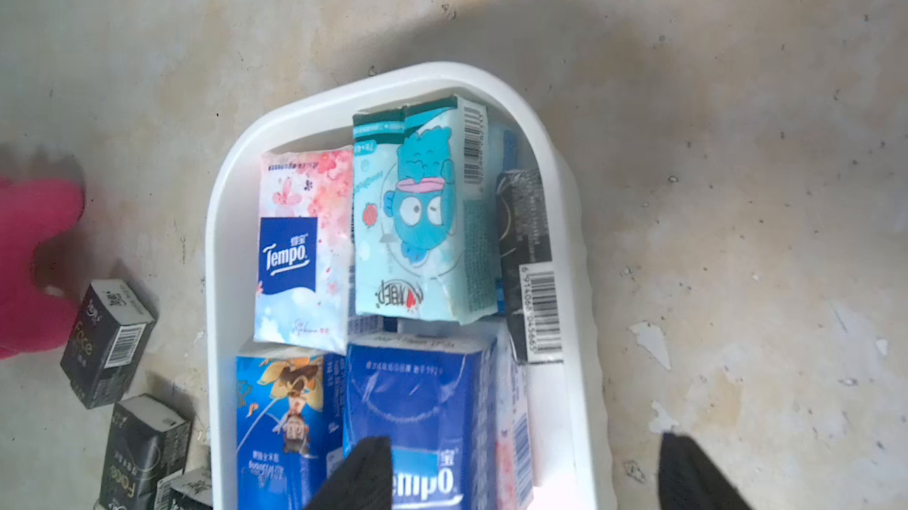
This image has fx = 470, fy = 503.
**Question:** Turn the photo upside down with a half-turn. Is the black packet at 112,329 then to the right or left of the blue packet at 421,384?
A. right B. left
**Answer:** A

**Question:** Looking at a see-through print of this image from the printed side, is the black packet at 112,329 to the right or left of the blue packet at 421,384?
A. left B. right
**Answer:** A

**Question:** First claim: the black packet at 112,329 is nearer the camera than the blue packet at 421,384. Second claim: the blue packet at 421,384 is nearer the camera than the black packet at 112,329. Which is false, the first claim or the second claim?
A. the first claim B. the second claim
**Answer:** A

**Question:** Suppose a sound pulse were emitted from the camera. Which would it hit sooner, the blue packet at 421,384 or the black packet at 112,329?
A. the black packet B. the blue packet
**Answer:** B

